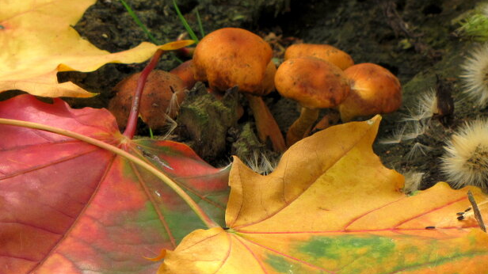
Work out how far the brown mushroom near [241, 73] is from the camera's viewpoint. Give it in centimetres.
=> 38.8 centimeters.
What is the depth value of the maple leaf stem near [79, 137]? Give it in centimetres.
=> 35.7 centimeters.
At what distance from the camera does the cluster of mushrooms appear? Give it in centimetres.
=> 39.8 centimeters.
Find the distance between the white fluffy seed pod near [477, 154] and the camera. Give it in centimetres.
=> 39.7 centimeters.
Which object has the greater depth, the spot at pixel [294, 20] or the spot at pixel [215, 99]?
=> The spot at pixel [294, 20].
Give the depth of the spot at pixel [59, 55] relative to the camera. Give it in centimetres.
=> 39.2 centimeters.
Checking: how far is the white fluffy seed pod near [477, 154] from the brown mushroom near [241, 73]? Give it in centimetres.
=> 8.3 centimeters.
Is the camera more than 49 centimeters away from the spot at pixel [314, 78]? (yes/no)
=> No.
